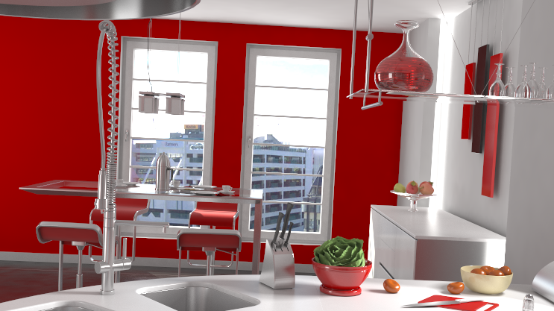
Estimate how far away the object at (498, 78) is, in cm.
250.6
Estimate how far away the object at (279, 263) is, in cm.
255.6
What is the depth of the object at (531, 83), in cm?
242.4
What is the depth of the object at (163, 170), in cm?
504.3
